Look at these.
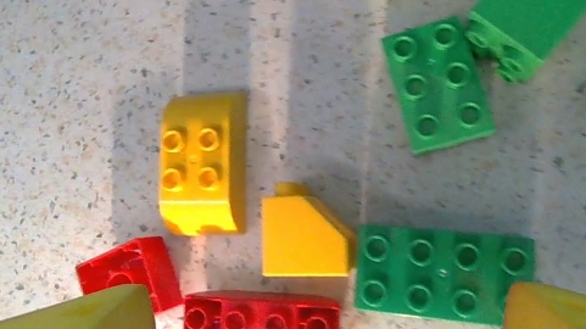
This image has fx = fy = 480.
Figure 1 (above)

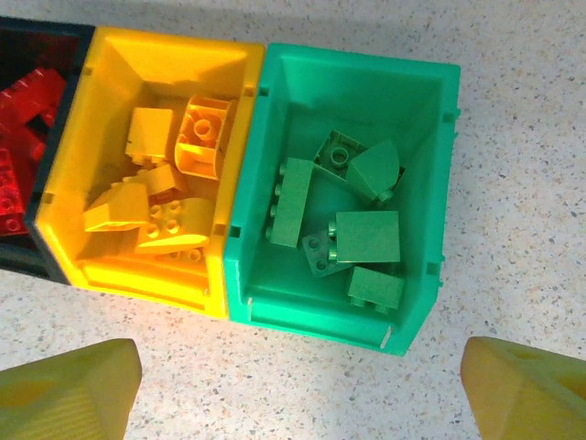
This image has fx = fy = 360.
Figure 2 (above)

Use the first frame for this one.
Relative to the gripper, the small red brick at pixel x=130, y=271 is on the left.
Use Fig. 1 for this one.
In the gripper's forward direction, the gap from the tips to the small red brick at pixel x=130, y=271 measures 3in.
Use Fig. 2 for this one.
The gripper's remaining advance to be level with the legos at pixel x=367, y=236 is 5in.
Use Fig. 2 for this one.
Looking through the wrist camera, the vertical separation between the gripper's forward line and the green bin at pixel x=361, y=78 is 2in up.
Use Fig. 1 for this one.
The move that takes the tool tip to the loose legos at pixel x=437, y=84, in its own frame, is 2in right, 0in up and 4in forward.
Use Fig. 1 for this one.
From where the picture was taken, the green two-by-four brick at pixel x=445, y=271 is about 7in away.
